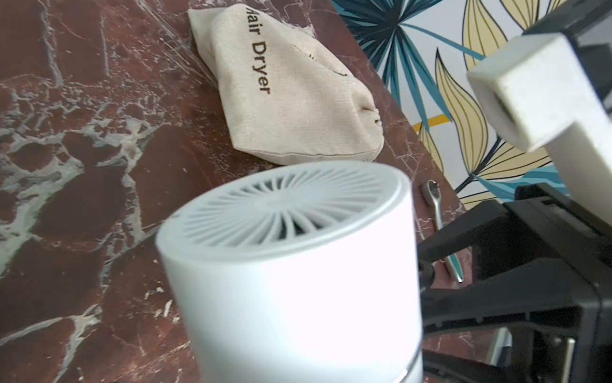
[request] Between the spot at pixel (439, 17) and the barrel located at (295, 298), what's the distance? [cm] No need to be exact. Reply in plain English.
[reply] The barrel located at (295, 298) lies at a distance from the spot at pixel (439, 17) of about 62cm.
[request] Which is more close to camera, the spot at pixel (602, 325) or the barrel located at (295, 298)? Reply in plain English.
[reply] Of the spot at pixel (602, 325) and the barrel located at (295, 298), nearest the camera position is the barrel located at (295, 298).
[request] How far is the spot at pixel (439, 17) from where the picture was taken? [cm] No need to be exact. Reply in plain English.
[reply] The camera is separated from the spot at pixel (439, 17) by 57cm.
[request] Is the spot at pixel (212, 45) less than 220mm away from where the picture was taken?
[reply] No.
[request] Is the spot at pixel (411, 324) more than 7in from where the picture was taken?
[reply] No.
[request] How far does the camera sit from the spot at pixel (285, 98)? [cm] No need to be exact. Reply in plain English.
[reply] From where the picture was taken, the spot at pixel (285, 98) is about 32cm away.
